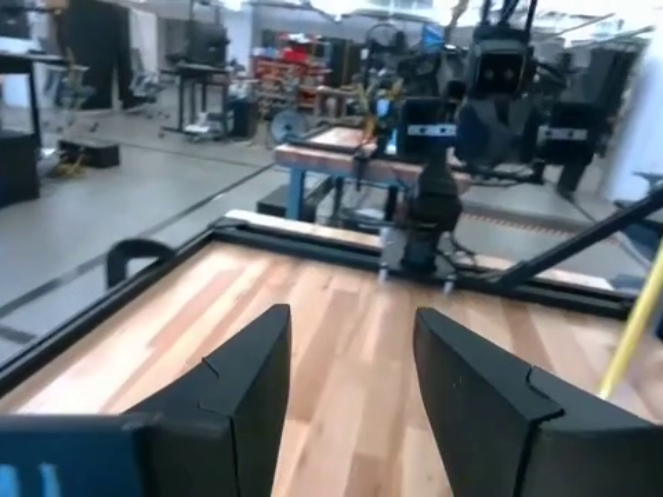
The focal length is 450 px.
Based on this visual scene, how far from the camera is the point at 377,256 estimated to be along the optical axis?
82.5 centimetres

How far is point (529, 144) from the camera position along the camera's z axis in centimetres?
44.2

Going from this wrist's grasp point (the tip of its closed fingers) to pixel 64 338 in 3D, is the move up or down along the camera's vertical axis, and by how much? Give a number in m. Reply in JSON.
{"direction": "down", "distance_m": 0.081}

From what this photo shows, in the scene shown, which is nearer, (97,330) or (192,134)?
(97,330)

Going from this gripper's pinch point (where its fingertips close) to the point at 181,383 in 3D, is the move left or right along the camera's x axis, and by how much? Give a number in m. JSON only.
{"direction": "left", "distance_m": 0.030}

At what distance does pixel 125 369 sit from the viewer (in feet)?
1.53

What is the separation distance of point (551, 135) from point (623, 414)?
446 mm

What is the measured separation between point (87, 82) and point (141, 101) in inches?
27.62

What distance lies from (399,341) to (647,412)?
0.946 ft

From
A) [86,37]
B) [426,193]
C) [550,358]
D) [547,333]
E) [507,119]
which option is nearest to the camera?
[507,119]

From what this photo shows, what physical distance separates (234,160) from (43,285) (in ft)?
10.39

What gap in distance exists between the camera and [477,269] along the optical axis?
798 mm

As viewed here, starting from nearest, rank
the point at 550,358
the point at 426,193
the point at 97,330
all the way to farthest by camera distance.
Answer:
the point at 97,330 → the point at 550,358 → the point at 426,193

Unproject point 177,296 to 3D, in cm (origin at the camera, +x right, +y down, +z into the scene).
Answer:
(-21.7, 6.7, 62.2)

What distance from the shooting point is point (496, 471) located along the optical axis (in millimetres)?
70

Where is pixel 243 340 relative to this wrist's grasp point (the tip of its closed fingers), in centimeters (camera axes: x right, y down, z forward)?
(-2.4, -0.3, -2.7)

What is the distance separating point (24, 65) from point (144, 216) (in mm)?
1620

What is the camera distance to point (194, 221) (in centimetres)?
346.6

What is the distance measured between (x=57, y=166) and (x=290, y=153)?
11.100 feet

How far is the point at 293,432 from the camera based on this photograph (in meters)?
0.42

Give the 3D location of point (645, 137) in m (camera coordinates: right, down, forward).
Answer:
(2.914, -1.031, 4.187)

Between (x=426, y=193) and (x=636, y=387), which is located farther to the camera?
(x=426, y=193)

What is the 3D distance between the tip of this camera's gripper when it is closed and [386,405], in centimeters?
38.9

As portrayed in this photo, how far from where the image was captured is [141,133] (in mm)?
5656

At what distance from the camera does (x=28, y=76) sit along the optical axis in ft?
12.24

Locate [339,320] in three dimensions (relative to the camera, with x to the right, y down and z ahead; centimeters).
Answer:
(1.0, 10.0, 61.6)

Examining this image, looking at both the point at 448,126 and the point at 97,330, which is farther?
the point at 97,330
